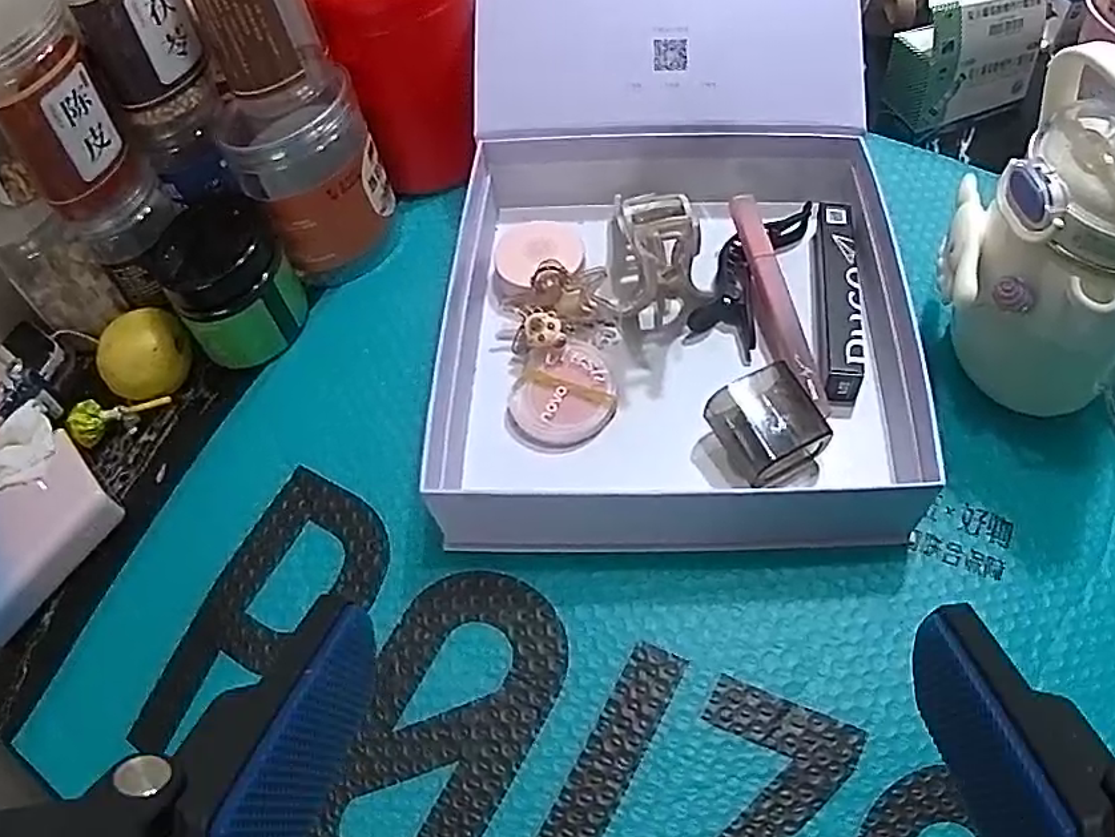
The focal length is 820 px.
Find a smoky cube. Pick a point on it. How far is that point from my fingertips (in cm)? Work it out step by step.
Where the fingertips would meet: at (634, 598), depth ≈ 13.1 cm
Smoky cube: at (765, 429), depth ≈ 36.7 cm
Ahead = object depth - fingertip depth = 36.7 - 13.1 = 23.6 cm
Right of the fingertips ≈ 5.9 cm
Down from the fingertips ≈ -1.5 cm
Distance = √(ahead² + right² + down²) = √(23.6² + 5.9² + (-1.5)²) = 24.4 cm
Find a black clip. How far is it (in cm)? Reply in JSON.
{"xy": [729, 273], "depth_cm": 43.6}
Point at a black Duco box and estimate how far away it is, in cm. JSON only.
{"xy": [841, 306], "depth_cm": 41.3}
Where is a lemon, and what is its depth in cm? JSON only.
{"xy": [143, 353], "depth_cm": 39.9}
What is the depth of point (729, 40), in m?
0.433
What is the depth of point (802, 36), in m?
0.431
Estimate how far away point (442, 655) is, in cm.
34.9
